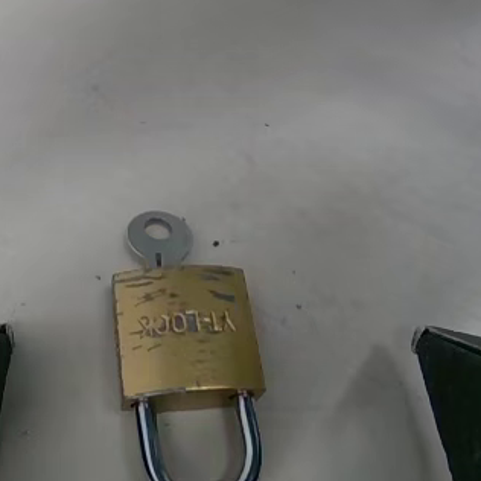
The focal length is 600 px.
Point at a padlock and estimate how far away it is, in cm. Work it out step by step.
Location: (183, 315)
Edge pixels: (120, 368), (258, 355)
Apparent span = √((258 - 120)² + (368 - 355)²) = 139 px
Physical span ≈ 2.4 cm
Distance from the camera = focal length × physical span / apparent span = 600 × 2.4 / 139 = 10.4 cm
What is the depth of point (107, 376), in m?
0.104
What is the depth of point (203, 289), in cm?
10.5
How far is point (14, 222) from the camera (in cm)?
11.7
